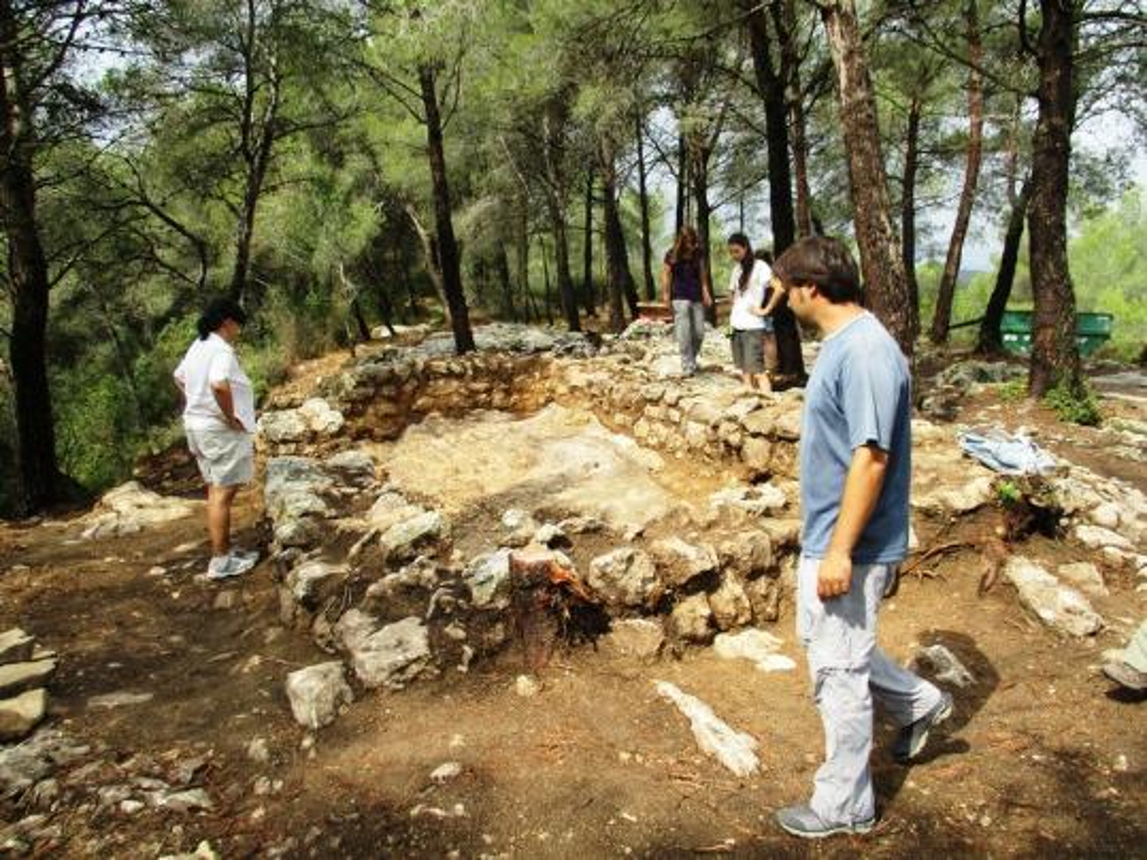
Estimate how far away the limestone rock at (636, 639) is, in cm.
357.0
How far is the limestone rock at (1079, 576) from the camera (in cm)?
393.2
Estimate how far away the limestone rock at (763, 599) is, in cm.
394.5
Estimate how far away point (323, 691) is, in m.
3.188
